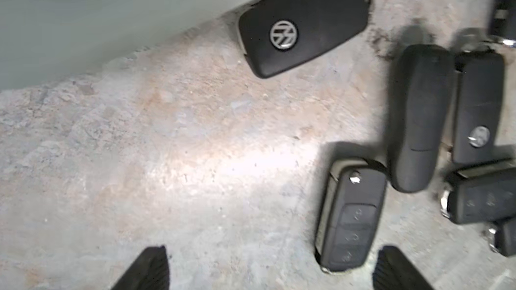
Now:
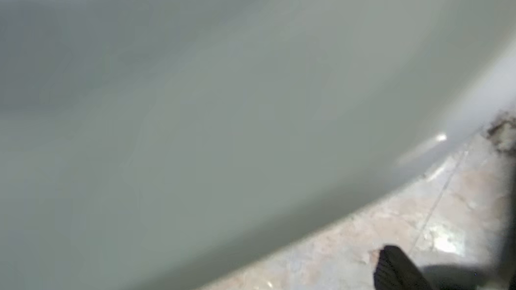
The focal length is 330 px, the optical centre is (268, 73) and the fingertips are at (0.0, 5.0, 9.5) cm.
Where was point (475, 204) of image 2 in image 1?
[366, 94]
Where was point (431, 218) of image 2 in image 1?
[340, 104]
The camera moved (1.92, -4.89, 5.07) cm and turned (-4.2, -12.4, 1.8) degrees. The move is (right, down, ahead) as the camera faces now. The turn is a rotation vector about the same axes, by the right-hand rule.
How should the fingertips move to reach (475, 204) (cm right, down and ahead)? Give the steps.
Same point in image 1: (366, 94)
Lens distortion: small
With the camera's turn undone = (366, 94) rotated by (4.2, 12.4, -1.8) degrees = (451, 66)
Disparity in y = 66 − 204 = -138 px
Pixels from centre = 66 − 73 = -7 px
Depth = (focal length × move down − pixels from centre × move ahead) ÷ disparity = (330 × (-4.89) − (-7) × 5.07) ÷ (-138) = (-1613.7 − (-35.49)) ÷ (-138) = -1578.21 ÷ (-138) = 11.4 cm
Right of the camera ≈ 7.2 cm
Down from the camera ≈ 4.3 cm
From the fingertips = (right, down, depth) − fingertips = (7.2, 4.3, 11.4) − (0.0, 5.0, 9.5) = (7.2, -0.7, 1.9) cm
Would closing now pinch that exact spot? no
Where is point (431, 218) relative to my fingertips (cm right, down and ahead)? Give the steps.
Same point in image 1: (340, 104)
Lens distortion: small
With the camera's turn undone = (340, 104) rotated by (4.2, 12.4, -1.8) degrees = (420, 77)
Disparity in y = 77 − 218 = -141 px
Pixels from centre = 77 − 73 = 4 px
Depth = (focal length × move down − pixels from centre × move ahead) ÷ disparity = (330 × (-4.89) − 4 × 5.07) ÷ (-141) = (-1613.7 − 20.28) ÷ (-141) = -1633.98 ÷ (-141) = 11.6 cm
Right of the camera ≈ 5.8 cm
Down from the camera ≈ 4.8 cm
From the fingertips = (right, down, depth) − fingertips = (5.8, 4.8, 11.6) − (0.0, 5.0, 9.5) = (5.8, -0.2, 2.1) cm
Would closing now pinch that exact spot? no
